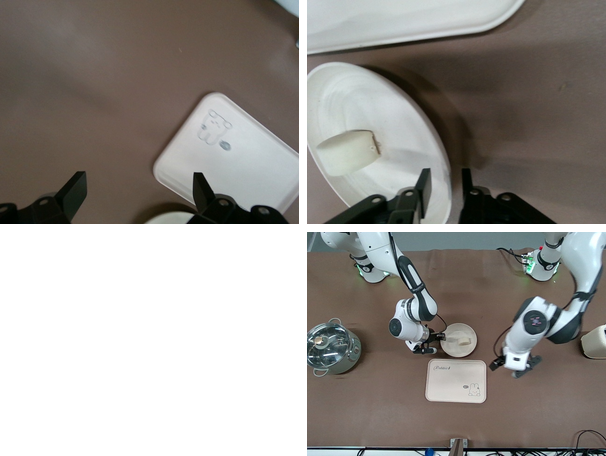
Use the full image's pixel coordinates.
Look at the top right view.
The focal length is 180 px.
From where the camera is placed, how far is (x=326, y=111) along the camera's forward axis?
208 mm

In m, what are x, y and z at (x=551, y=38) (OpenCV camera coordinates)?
(0.054, -0.043, 0.103)

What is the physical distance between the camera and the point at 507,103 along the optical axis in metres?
0.127

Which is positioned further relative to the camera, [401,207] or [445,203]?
[445,203]

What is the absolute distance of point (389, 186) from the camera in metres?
0.224

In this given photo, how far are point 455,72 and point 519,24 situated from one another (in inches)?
2.09

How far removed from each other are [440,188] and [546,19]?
6.34 inches

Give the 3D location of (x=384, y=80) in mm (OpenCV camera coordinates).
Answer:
(-61, -26, 149)

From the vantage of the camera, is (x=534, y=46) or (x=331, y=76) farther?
(x=331, y=76)

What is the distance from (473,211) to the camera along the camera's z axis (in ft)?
0.298

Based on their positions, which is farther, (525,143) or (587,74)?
(525,143)

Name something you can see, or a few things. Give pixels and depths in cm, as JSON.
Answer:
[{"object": "plate", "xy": [362, 103], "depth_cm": 18.7}, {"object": "bun", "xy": [349, 151], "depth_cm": 17.9}]

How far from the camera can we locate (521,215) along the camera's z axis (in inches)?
3.66

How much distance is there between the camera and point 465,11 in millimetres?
113

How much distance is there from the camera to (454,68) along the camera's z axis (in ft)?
0.442

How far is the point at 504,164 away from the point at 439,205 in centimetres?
8.0

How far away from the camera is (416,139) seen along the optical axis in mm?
174

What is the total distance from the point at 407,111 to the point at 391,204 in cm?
7.9
